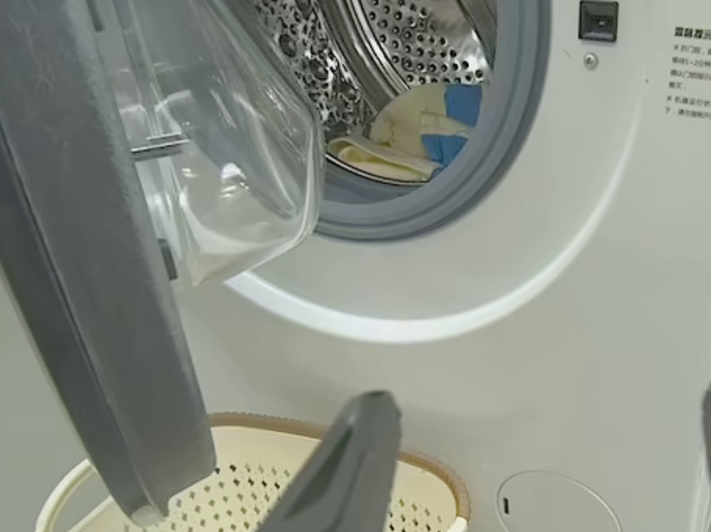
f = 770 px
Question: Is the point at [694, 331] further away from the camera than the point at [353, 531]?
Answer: yes

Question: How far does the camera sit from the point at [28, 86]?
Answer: about 240 mm

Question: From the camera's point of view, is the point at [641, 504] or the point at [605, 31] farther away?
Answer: the point at [641, 504]

